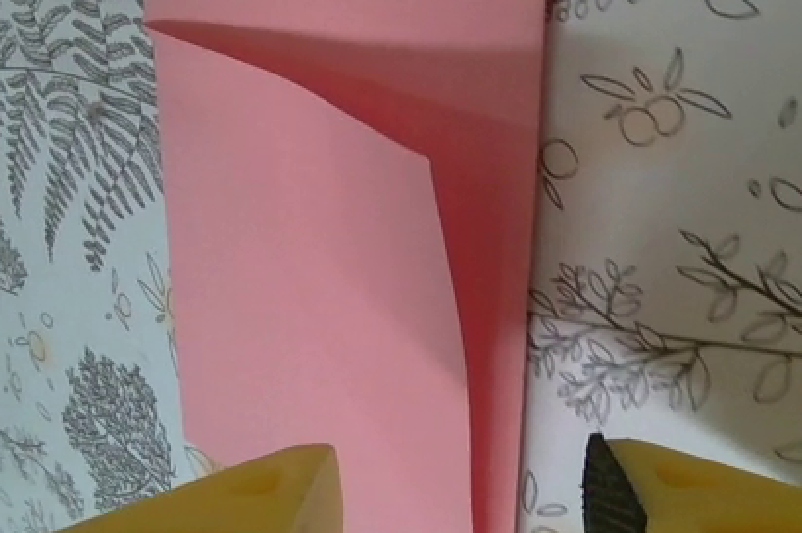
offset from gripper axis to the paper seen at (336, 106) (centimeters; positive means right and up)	-2.1, 2.9
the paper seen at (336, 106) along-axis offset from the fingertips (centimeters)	5.4
